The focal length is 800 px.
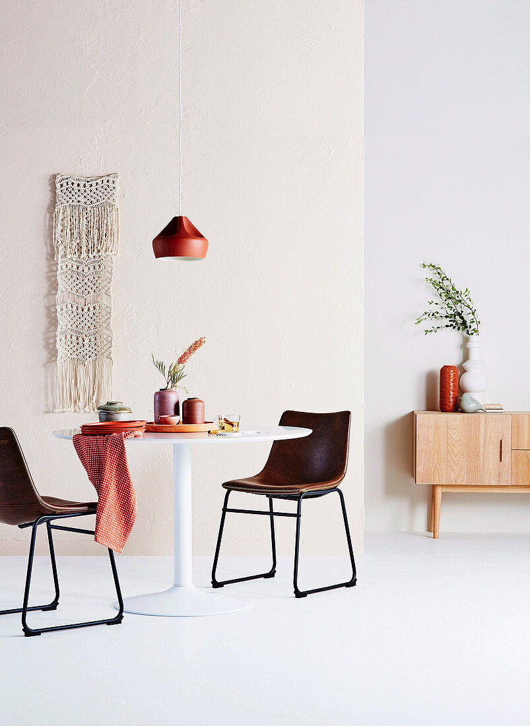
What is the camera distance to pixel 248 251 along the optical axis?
405 centimetres

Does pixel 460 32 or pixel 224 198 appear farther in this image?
pixel 460 32

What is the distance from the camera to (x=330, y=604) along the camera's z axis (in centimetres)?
304

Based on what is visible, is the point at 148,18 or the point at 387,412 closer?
the point at 148,18

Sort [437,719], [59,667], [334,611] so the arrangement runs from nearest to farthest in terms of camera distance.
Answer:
1. [437,719]
2. [59,667]
3. [334,611]

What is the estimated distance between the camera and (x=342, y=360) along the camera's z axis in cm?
405

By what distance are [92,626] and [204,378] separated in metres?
1.57

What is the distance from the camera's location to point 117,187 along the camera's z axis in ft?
13.2

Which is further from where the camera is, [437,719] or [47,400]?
[47,400]

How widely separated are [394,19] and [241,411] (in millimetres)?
2605

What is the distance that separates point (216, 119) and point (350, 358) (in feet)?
4.57

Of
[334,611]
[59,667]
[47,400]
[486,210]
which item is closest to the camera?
[59,667]

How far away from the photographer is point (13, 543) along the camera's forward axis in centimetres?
402

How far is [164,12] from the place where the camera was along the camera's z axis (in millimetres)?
4059

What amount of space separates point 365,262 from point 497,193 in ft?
2.89

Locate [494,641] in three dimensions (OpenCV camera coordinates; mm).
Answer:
(752, 910, 2619)

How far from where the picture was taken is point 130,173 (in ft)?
13.3

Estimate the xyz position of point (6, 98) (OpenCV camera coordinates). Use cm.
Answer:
(-131, -134, 406)

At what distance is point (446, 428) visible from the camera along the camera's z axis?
4.32m

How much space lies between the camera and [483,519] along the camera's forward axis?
15.5ft

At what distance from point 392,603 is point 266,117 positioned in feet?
7.97

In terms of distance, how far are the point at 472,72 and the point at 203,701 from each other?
13.2 ft

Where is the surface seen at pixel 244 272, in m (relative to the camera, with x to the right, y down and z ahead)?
(-0.10, -0.46, 4.05)
